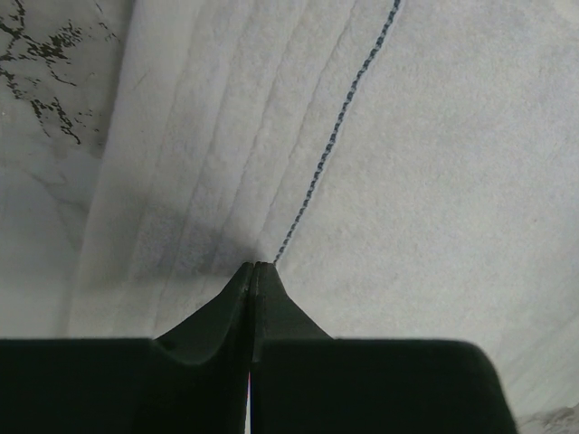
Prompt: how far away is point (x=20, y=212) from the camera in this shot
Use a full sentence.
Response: From the lens, point (x=20, y=212) is about 0.11 m away.

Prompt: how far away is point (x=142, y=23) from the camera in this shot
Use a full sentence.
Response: From the lens, point (x=142, y=23) is about 0.10 m away.

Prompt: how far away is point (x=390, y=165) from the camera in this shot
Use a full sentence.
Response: From the lens, point (x=390, y=165) is about 0.16 m away.

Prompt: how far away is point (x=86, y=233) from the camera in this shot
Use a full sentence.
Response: From the lens, point (x=86, y=233) is about 0.12 m away.

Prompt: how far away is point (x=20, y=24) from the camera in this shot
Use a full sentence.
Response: From the lens, point (x=20, y=24) is about 0.09 m away.

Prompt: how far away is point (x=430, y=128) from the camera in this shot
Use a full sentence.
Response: From the lens, point (x=430, y=128) is about 0.16 m away.

